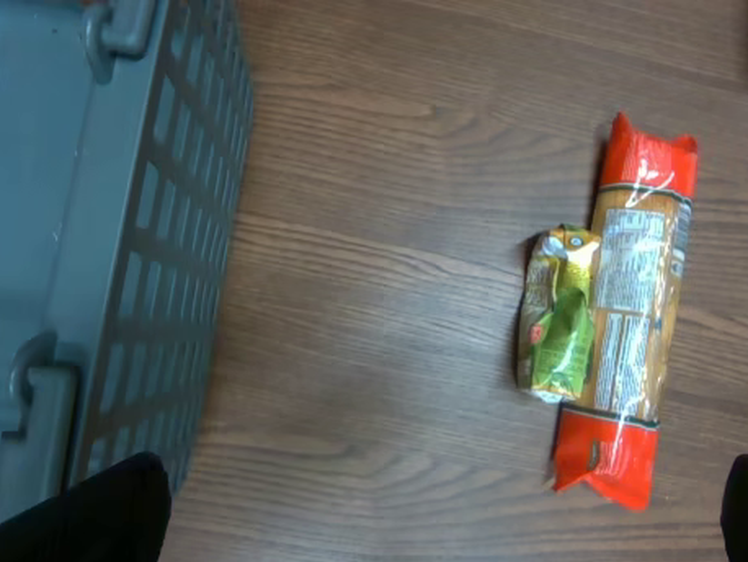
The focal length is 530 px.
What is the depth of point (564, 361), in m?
0.381
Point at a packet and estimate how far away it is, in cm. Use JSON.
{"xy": [641, 219], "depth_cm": 41.5}
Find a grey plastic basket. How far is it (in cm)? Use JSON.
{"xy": [74, 311], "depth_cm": 17.6}
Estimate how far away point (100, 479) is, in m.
0.082
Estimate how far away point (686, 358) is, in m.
0.452
